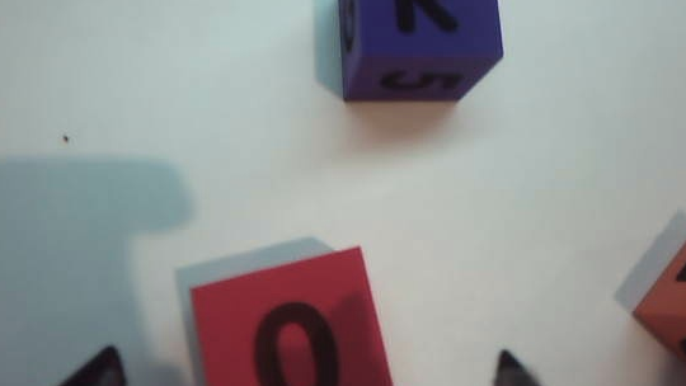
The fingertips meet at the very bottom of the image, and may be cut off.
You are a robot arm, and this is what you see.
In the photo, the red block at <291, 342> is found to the left of the gripper.
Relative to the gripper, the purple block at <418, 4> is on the right.
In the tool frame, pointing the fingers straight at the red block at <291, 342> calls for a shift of 1.1 cm left and 5.0 cm down.
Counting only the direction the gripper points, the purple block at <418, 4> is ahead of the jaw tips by 13.2 cm.
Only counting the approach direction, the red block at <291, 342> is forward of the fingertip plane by 5.1 cm.
